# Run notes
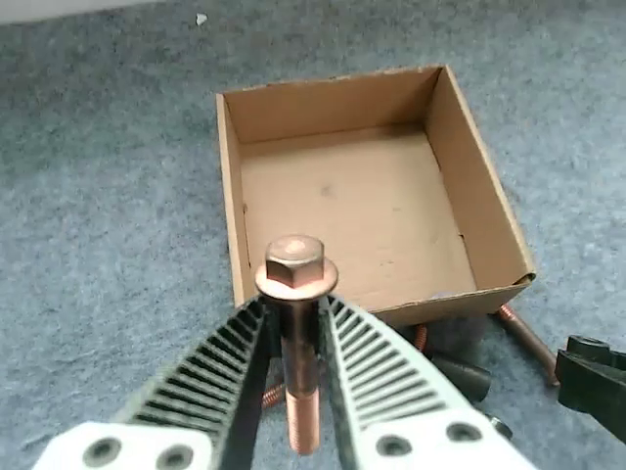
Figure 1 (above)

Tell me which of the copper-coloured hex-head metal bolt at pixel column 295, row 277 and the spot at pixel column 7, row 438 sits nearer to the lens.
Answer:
The copper-coloured hex-head metal bolt at pixel column 295, row 277
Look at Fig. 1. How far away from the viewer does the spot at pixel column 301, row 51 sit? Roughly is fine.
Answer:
37 centimetres
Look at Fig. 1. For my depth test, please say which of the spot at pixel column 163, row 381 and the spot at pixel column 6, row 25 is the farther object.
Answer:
The spot at pixel column 6, row 25
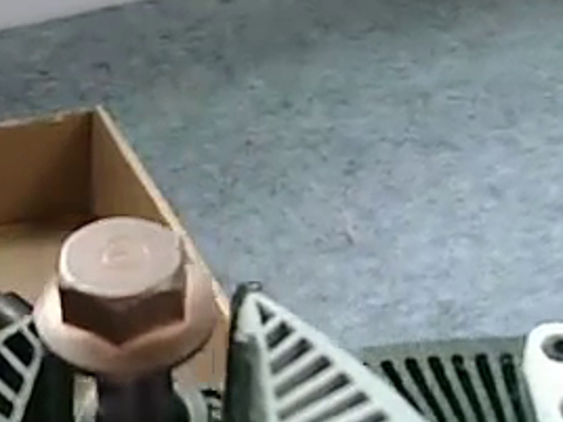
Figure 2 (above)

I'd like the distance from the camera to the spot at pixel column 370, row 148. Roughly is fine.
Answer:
47 centimetres
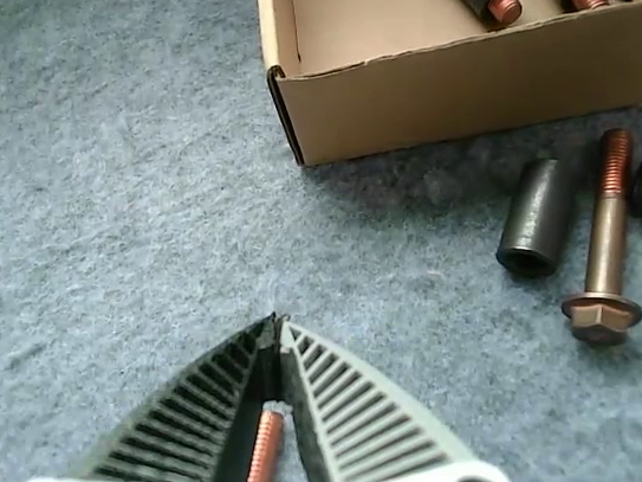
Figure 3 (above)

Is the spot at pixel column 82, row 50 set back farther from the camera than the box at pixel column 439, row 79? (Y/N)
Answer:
Y
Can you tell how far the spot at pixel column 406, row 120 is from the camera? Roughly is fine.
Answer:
19 centimetres
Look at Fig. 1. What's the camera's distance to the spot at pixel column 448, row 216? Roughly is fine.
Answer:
30 centimetres
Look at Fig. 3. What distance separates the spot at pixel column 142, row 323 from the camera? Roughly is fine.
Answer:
19 centimetres
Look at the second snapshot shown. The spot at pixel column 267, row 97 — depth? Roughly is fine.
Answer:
50 centimetres
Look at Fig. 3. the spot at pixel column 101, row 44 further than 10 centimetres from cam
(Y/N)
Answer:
Y
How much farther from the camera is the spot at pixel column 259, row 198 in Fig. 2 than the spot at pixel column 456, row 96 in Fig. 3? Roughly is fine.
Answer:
25 centimetres
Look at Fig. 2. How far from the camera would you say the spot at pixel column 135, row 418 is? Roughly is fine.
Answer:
12 centimetres
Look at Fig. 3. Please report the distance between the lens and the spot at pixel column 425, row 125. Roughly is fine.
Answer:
19 centimetres
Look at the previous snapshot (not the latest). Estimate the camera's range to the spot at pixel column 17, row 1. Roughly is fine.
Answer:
53 centimetres
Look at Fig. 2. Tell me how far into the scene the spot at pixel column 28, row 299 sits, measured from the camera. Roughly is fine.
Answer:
35 centimetres
